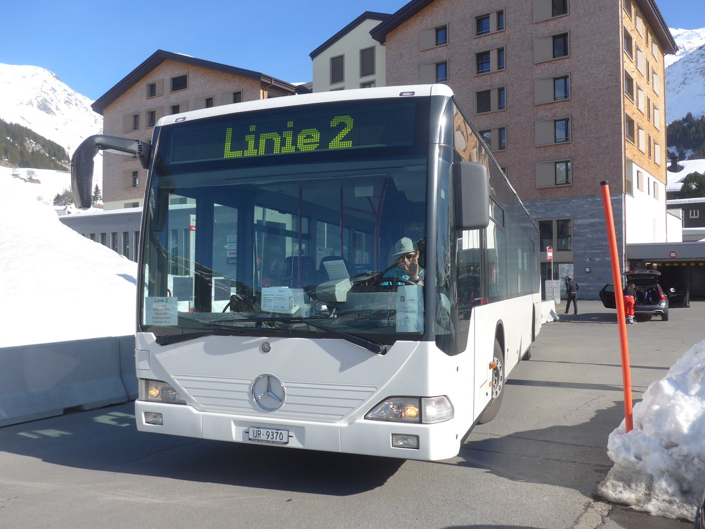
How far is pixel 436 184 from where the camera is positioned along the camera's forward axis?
4.72m

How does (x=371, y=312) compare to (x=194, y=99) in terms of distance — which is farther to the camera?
(x=194, y=99)

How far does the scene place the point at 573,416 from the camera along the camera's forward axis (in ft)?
25.5

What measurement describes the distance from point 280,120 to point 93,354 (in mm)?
4970

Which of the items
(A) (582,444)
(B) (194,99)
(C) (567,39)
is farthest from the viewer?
(B) (194,99)

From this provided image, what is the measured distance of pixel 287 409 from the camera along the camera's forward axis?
190 inches

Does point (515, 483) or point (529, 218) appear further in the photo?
point (529, 218)

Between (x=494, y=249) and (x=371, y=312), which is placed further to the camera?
(x=494, y=249)

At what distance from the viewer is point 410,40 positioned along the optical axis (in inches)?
1796

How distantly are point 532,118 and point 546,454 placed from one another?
3738 cm

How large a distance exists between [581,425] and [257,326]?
4195mm

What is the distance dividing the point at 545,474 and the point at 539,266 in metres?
9.76

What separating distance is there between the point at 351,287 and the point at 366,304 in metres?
0.17

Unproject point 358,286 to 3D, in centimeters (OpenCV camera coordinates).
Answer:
(4, 16, 475)

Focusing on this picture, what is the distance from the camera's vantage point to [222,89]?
50.0 metres

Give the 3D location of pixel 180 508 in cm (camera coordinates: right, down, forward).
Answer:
(-119, 169, 466)

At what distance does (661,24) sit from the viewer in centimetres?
4591

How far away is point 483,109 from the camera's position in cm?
4262

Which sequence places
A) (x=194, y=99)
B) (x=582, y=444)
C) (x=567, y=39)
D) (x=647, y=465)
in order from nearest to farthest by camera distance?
(x=647, y=465)
(x=582, y=444)
(x=567, y=39)
(x=194, y=99)

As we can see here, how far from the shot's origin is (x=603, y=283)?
39.2 metres

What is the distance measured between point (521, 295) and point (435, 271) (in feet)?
19.3

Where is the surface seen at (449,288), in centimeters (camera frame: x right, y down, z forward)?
(69, 17, 477)

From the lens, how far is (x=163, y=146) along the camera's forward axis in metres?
5.50
